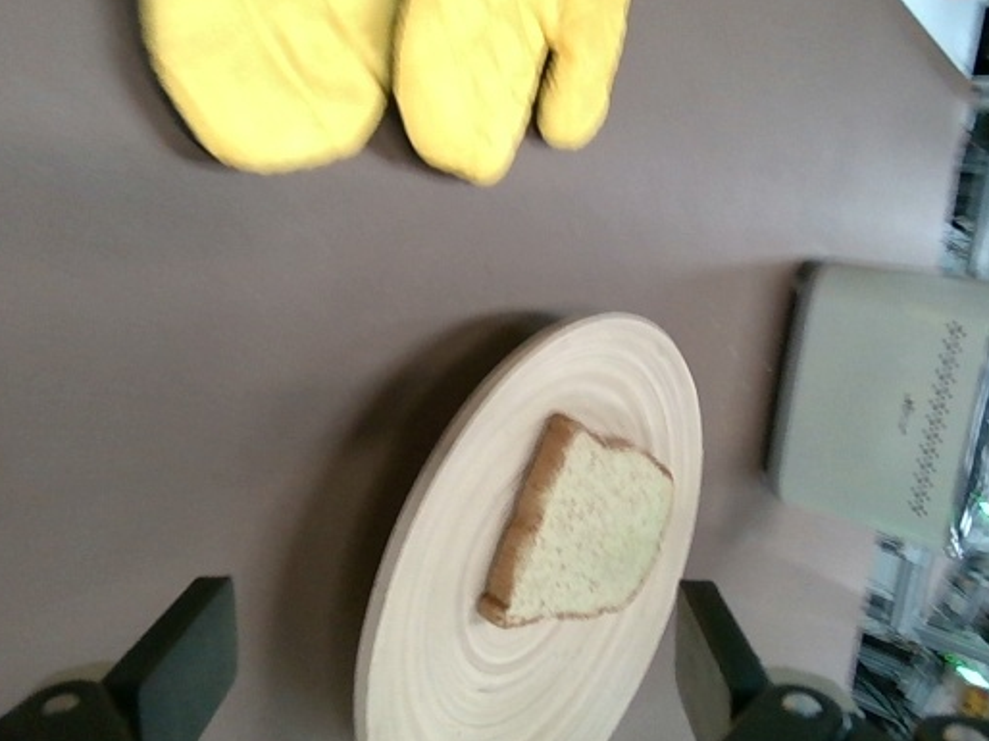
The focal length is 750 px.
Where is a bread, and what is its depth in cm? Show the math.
Position in the image: (580, 545)
Edges: (551, 617), (621, 442)
Size in pixels = √((621 − 551)² + (617 − 442)²) = 188 px
True size ≈ 9.6 cm
Depth = focal length × true size / size in pixels = 750 × 9.6 / 188 = 38.3 cm
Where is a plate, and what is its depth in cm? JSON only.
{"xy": [472, 707], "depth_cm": 36.7}
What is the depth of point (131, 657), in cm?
11.9
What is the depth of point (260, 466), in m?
0.288
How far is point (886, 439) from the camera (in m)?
0.650
